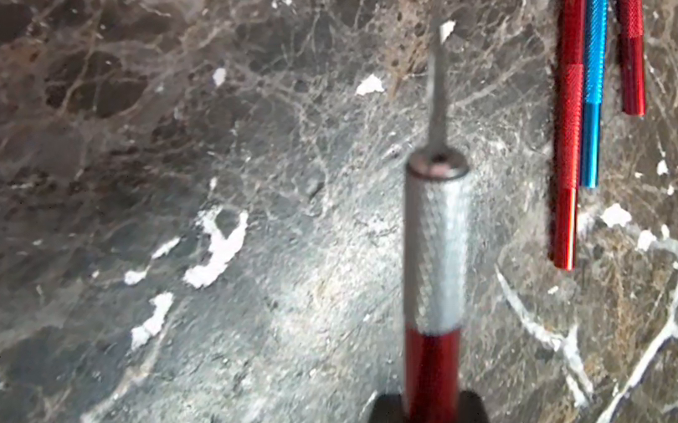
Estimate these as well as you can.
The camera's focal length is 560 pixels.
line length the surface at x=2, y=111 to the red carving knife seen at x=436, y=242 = 0.11 m.
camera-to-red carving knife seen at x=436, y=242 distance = 0.07 m.
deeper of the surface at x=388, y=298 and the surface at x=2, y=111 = The surface at x=388, y=298.
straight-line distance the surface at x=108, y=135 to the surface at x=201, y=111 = 0.02 m.
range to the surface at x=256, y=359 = 0.17 m.
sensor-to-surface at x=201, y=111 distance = 0.15 m.
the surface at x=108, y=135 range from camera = 0.14 m.
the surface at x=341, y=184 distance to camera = 0.16 m.
